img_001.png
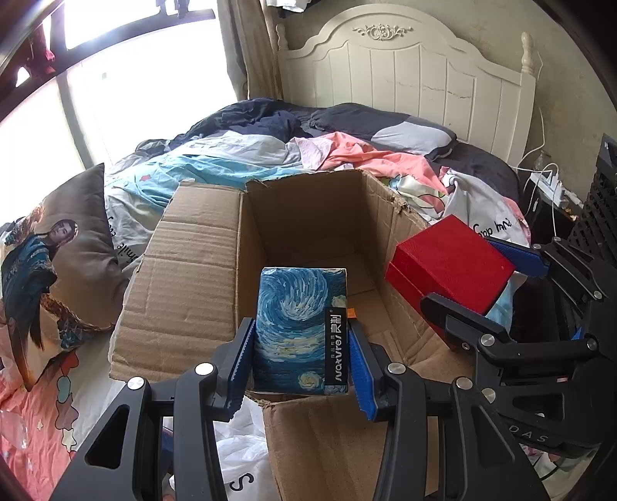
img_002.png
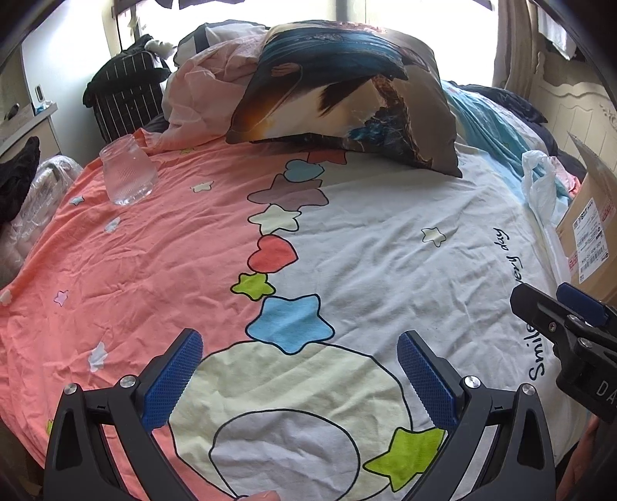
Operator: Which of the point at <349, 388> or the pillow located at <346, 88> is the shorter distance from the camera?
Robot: The point at <349, 388>, by the look of it.
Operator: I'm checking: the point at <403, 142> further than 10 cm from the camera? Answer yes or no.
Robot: yes
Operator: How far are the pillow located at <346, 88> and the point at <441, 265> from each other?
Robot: Somewhere around 26.0 cm.
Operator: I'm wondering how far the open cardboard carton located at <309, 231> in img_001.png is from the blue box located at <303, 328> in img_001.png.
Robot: Just about 25.5 cm.
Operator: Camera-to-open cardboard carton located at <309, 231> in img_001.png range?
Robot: 34.9 cm from the camera.
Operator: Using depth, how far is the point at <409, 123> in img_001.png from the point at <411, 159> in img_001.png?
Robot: Close to 42.1 cm.
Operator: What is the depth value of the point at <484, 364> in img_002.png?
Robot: I'd estimate 14.9 cm.
